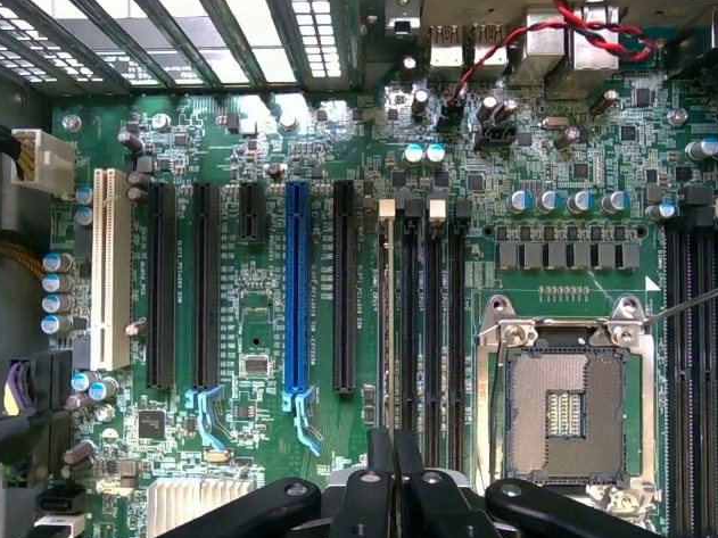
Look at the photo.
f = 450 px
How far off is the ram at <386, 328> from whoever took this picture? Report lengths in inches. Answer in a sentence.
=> The distance from the camera to the ram at <386, 328> is 7.7 inches.
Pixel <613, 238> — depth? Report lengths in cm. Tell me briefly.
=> The distance between the lens and pixel <613, 238> is 19.5 centimeters.
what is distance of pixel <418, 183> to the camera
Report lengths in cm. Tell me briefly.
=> The distance between the lens and pixel <418, 183> is 20.0 centimeters.
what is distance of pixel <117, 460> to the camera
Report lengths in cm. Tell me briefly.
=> Looking through the camera, pixel <117, 460> is about 19.9 centimeters away.
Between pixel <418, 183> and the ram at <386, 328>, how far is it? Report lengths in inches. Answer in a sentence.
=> As the crow flies, the ram at <386, 328> to pixel <418, 183> is 2.6 inches.
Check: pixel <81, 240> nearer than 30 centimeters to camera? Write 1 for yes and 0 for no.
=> 1
